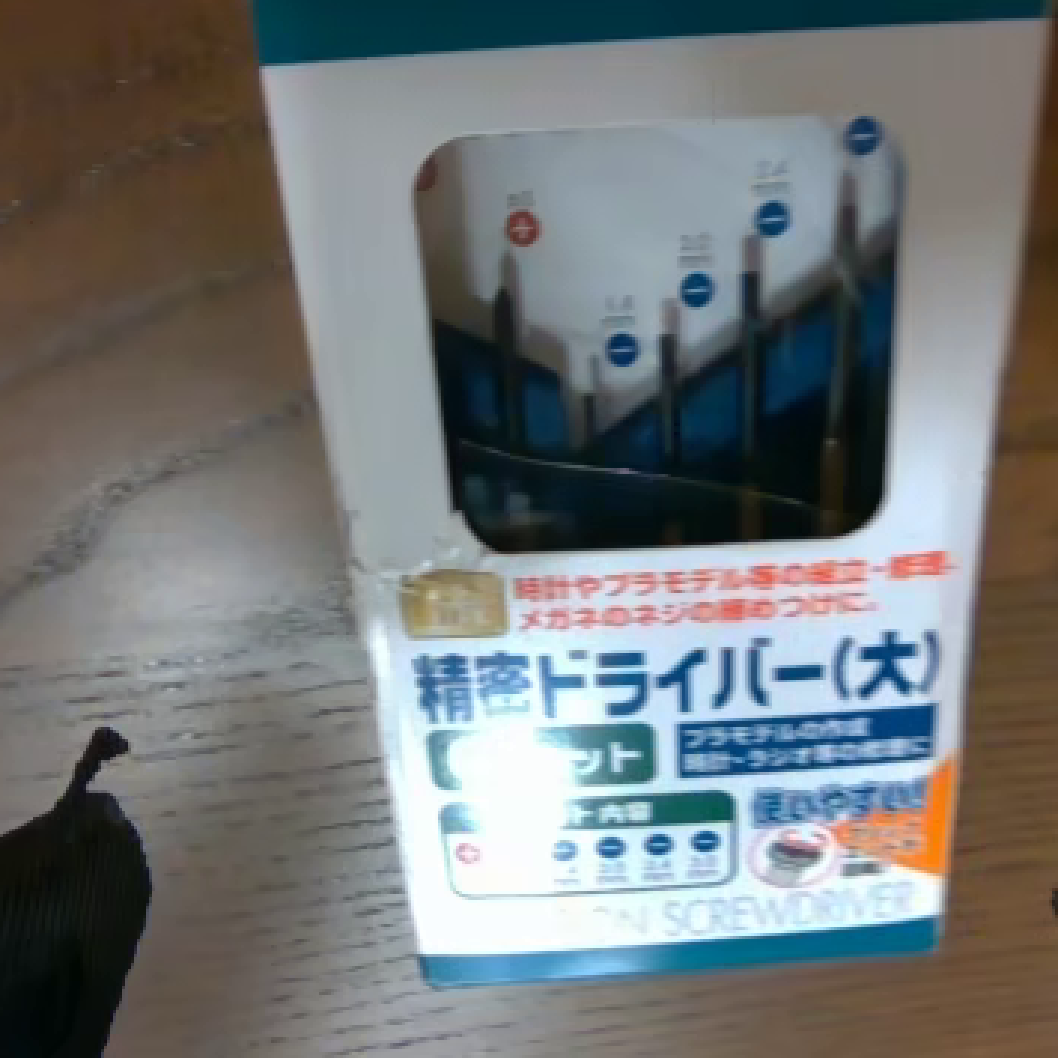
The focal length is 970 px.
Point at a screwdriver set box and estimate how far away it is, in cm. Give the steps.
Location: (660, 195)
Edge pixels: (338, 485), (984, 485)
Size in pixels = 984 - 338 = 646 px
Actual size ~ 7.3 cm
Distance = focal length * actual size / size in pixels = 970 * 7.3 / 646 = 11.0 cm
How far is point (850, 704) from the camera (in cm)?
12.0
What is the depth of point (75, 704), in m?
0.142
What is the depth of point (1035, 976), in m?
0.171
